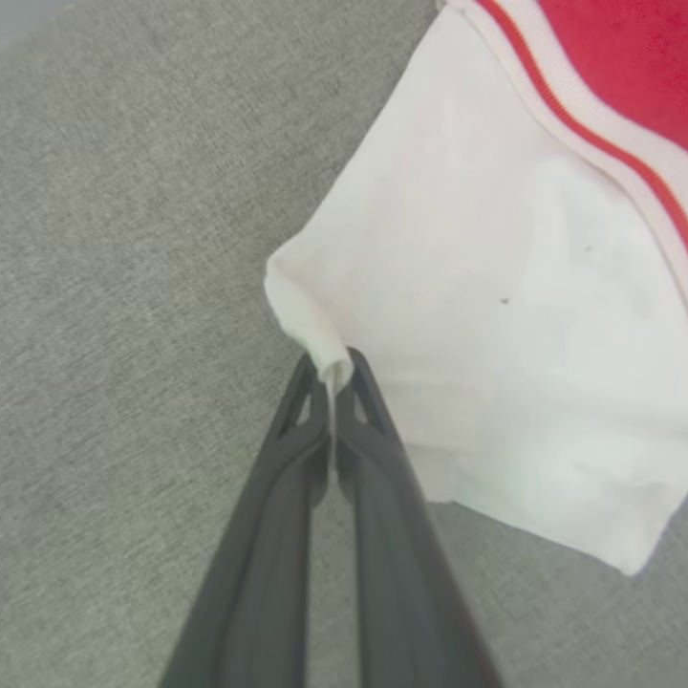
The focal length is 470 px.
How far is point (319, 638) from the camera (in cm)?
11.9
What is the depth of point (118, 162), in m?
0.134
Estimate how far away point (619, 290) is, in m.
0.123
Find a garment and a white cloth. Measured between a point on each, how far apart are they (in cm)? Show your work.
Garment: pixel (626, 251), depth: about 12.4 cm
White cloth: pixel (473, 266), depth: about 12.9 cm
Offset across the image: about 4.0 cm
Depth offset = 12.9 - 12.4 = 0.5 cm
Distance = sqrt(offset across the image^2 + depth offset^2) = sqrt(4.0^2 + 0.5^2) = 4.0 cm
